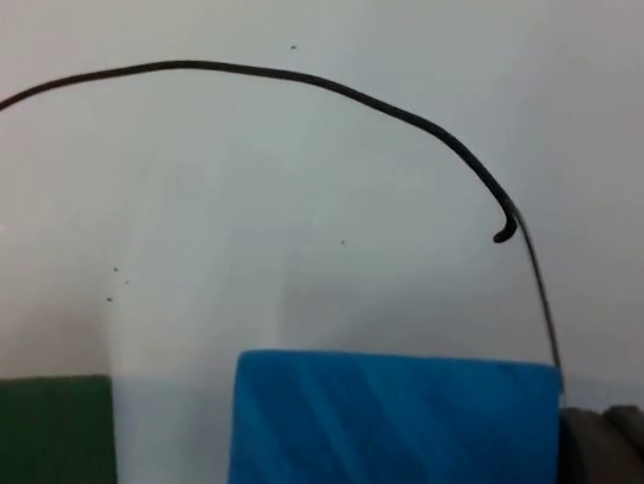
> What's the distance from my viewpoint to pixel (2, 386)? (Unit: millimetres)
It's 126 mm away.
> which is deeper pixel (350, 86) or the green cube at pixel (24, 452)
Pixel (350, 86), I'd say.
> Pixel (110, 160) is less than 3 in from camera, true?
no
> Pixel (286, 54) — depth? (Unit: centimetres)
Its depth is about 17.8 cm.
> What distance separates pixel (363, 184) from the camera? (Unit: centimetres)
16.9 cm from the camera.
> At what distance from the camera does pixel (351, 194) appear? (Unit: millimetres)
Close to 169 mm.
